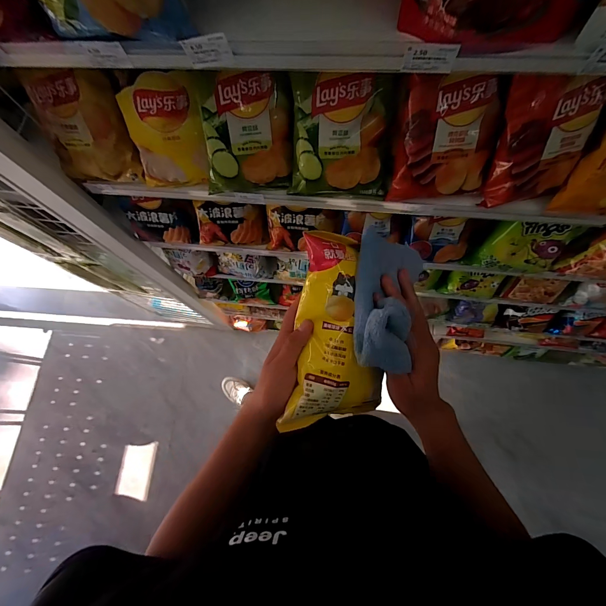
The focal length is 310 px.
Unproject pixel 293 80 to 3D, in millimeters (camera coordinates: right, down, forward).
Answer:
(-13, -310, 430)

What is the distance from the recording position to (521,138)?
0.414m

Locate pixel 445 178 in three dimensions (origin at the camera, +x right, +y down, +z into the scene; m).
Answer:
(0.215, -0.189, 0.466)

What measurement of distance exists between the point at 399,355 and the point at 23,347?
2155mm

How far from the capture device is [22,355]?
5.339ft

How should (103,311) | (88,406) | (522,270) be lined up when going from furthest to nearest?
(103,311) → (88,406) → (522,270)

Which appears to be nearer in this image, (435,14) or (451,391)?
(435,14)

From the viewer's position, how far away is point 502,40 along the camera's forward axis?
298mm

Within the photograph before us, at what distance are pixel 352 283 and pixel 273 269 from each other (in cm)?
62.8

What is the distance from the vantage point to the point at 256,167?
491mm

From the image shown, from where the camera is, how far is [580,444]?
1365mm

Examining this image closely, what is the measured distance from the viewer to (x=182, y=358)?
1.604 metres

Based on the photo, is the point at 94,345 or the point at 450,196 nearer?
the point at 450,196

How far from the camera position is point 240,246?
0.756m

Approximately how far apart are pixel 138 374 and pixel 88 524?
669 mm

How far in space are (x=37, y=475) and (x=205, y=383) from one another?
88.6 centimetres

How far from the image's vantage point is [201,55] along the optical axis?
33.7 centimetres

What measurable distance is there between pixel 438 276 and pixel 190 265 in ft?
2.276

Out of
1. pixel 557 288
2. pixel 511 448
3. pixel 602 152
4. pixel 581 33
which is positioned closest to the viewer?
pixel 581 33

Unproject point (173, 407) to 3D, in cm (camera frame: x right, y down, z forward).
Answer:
(-64.0, 51.8, 152.6)

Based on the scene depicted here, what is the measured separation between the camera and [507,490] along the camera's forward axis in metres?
1.383

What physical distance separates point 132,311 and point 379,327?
1.759 m

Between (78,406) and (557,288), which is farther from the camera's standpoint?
(78,406)
